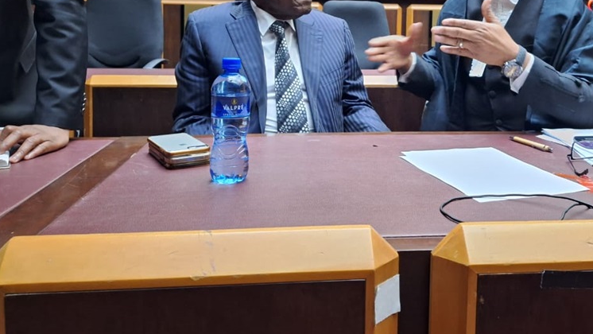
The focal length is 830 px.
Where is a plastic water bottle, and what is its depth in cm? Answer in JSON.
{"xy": [230, 125], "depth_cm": 159.2}
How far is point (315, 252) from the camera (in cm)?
103.5
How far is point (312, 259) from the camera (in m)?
1.030
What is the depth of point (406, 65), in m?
1.923
